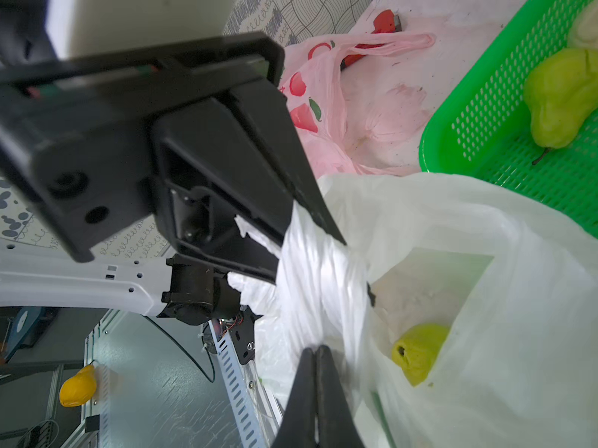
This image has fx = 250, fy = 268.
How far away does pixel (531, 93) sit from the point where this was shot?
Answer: about 253 millimetres
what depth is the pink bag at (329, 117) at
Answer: about 376 millimetres
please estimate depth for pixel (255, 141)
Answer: about 86 millimetres
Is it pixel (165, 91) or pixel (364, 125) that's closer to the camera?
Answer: pixel (165, 91)
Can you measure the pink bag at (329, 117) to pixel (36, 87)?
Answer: about 353 millimetres
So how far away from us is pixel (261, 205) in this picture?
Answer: about 77 millimetres
